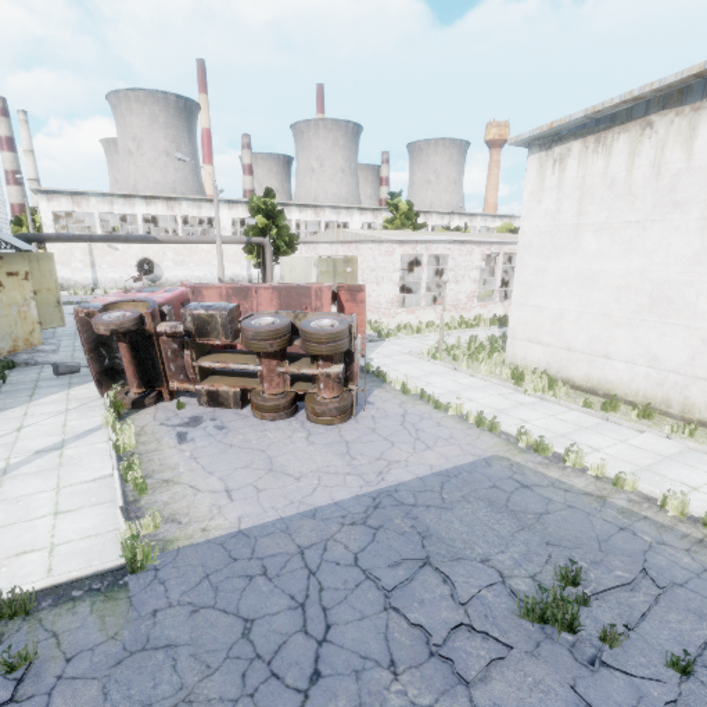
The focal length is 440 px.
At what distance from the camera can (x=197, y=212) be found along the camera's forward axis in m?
51.2

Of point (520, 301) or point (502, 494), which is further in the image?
point (520, 301)

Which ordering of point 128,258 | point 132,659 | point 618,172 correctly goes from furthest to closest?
point 128,258 → point 618,172 → point 132,659

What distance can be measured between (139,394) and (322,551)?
895 cm

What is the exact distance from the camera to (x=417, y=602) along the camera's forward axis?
225 inches

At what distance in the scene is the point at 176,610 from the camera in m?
5.50

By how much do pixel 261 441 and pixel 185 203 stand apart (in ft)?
154

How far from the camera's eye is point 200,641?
16.6 feet

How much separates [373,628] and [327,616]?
60 cm

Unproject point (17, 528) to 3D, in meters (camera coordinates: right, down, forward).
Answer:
(-5.63, 2.94, 7.08)

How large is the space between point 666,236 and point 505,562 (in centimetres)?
1052

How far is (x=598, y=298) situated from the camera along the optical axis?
14127 mm

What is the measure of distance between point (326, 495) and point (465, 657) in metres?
3.91

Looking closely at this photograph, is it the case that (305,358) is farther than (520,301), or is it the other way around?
(520,301)

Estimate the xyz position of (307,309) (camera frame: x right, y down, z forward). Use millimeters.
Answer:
(-1830, -1645, 17259)

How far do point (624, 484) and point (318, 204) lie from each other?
54.7 metres

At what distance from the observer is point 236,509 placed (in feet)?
25.5

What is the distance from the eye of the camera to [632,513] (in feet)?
26.0

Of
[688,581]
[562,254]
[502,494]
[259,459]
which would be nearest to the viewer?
[688,581]

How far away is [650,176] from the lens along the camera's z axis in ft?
41.4

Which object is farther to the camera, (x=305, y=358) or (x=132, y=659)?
(x=305, y=358)

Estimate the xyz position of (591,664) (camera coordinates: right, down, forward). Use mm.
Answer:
(2685, 3533, 4897)

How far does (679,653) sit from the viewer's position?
4.92 m
